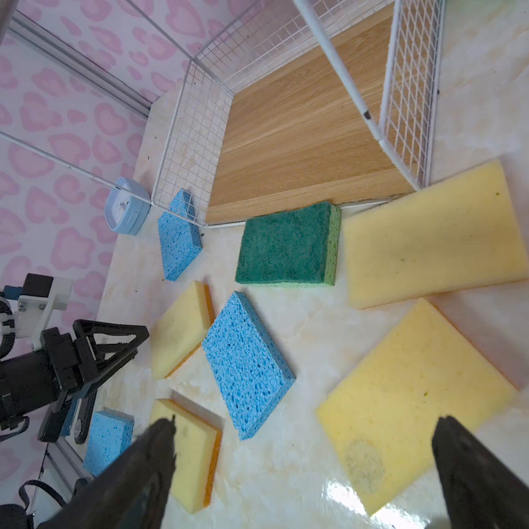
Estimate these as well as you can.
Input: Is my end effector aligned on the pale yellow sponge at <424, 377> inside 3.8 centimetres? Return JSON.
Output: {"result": false}
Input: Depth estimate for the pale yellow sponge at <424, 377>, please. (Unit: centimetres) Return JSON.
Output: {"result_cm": 18.4}
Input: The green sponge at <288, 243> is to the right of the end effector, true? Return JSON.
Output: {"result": false}
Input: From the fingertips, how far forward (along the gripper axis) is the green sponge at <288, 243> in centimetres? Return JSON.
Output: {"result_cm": 20.3}
